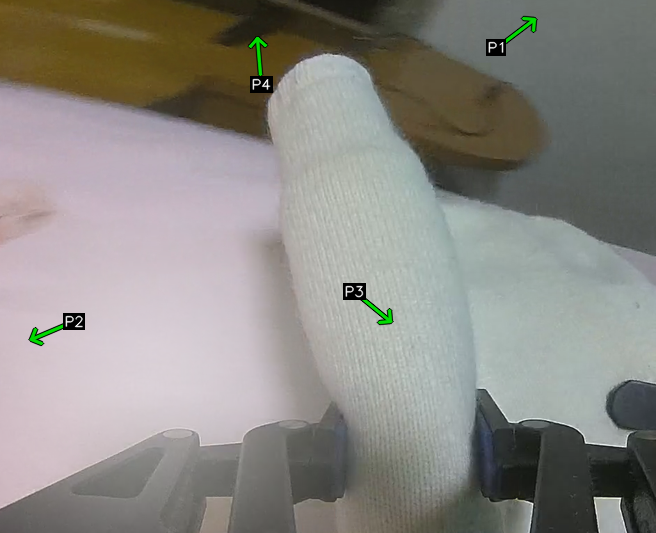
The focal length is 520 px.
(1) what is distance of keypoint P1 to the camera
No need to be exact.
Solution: 1.05 m
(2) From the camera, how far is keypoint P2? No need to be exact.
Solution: 0.25 m
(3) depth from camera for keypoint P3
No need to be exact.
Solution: 0.13 m
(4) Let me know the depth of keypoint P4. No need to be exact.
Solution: 0.78 m
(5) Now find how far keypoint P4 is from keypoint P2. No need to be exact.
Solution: 0.67 m
